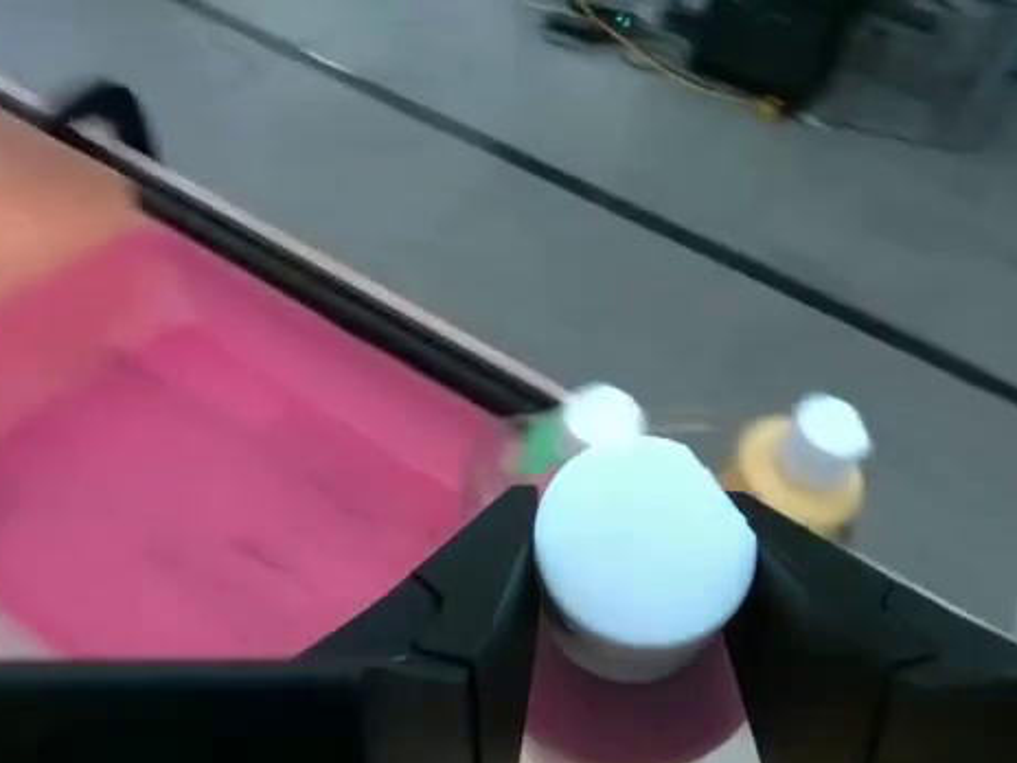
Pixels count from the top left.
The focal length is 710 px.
Q1. I need to know which of the white cap located at <829, 439> and the pink tray located at <172, 463> is farther from the camera.
A1. The pink tray.

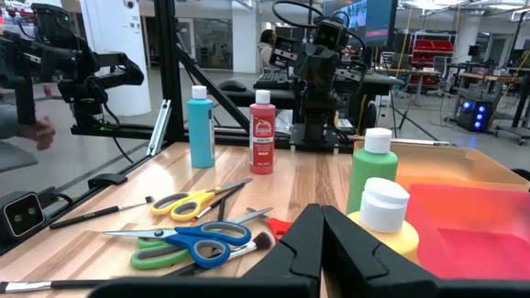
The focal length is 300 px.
Q2. I need to know which of the brush located at <106, 211> and the pink paint bottle located at <261, 132> is farther from the camera.
A2. The pink paint bottle.

